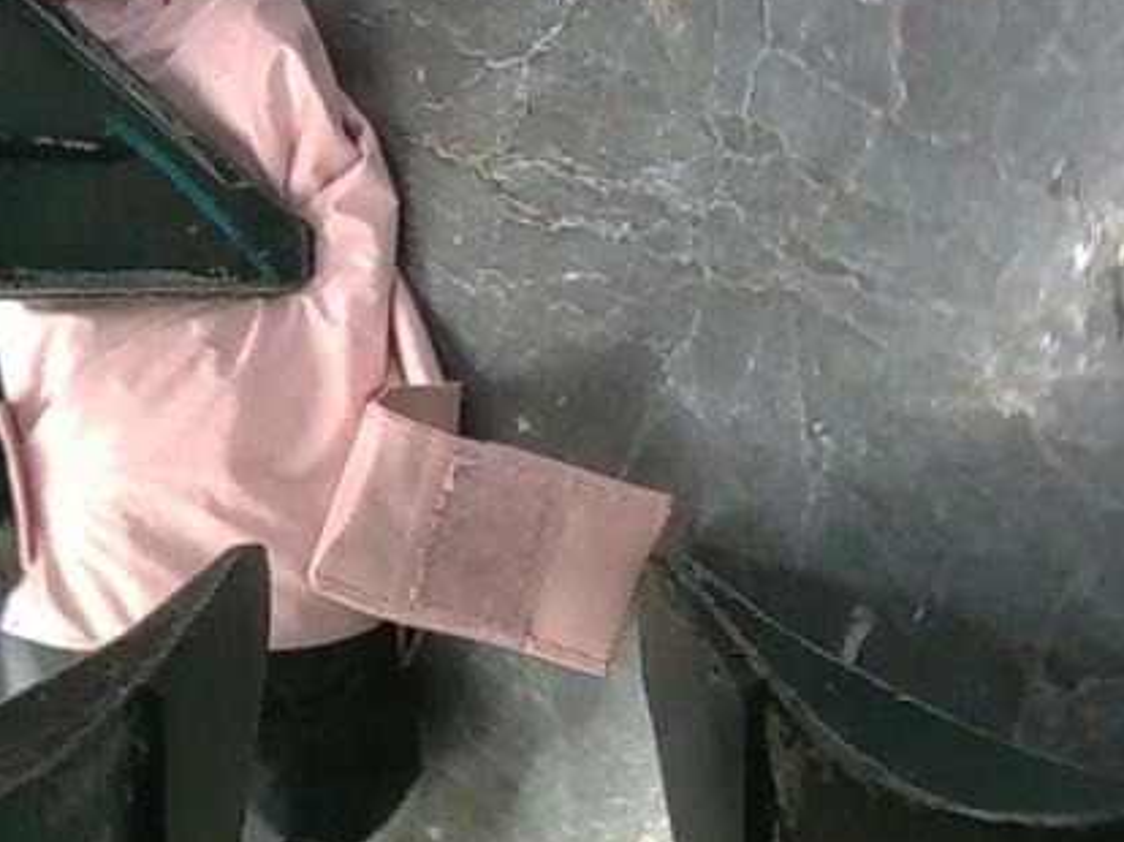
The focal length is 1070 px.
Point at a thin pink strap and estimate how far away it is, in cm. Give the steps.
Pixel: (484, 541)
Edges: (345, 475), (637, 584)
Size in the image = sqrt((637 - 345)^2 + (584 - 475)^2) = 312 px
Real size: about 4.2 cm
Depth = focal length * real size / size in the image = 1070 * 4.2 / 312 = 14.4 cm
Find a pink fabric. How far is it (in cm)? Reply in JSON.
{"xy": [177, 427], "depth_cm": 18.3}
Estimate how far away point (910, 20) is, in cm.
11.1
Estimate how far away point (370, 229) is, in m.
0.186
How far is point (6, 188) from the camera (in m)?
0.176
